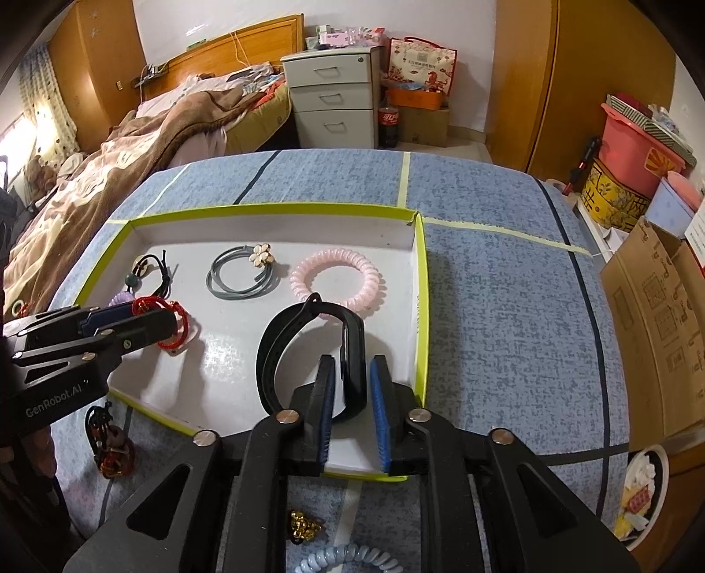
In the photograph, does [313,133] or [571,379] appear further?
[313,133]

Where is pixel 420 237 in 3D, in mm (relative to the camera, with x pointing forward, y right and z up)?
(152, 40, 34)

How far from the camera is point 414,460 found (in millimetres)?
63

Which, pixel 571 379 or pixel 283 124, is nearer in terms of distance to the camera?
pixel 571 379

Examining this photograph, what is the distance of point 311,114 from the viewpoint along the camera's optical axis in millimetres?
1063

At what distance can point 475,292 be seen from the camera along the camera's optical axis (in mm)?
162

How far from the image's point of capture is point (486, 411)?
11.9 centimetres

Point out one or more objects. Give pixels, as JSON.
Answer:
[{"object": "black silicone wristband", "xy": [315, 353]}]

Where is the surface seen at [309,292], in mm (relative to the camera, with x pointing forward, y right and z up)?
(163, -25, 3)

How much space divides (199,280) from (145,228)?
107 millimetres

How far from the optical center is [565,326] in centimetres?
14.0

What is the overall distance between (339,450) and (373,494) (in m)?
0.029

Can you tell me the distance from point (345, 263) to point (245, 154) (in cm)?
24.3

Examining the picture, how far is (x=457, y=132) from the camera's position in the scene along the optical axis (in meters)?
1.341

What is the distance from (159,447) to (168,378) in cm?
4.6

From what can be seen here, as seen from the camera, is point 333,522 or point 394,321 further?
point 394,321

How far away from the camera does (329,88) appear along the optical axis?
0.934 m

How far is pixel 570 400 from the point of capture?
0.113 metres
